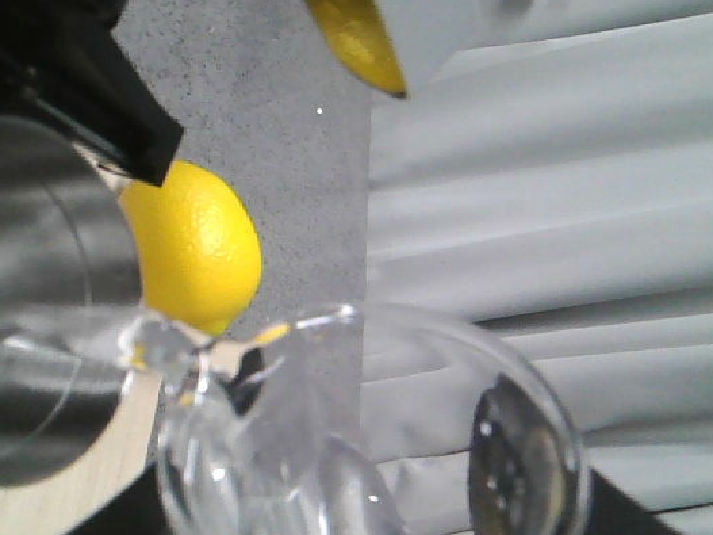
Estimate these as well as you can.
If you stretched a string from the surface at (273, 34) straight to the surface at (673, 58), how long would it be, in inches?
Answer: My estimate is 16in.
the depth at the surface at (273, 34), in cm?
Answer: 59cm from the camera.
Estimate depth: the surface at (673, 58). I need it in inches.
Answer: 27in, roughly.
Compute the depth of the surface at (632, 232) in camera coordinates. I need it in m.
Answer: Looks like 0.62m.
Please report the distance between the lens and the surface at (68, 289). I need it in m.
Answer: Close to 0.11m.
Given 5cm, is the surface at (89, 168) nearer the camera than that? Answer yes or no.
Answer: No
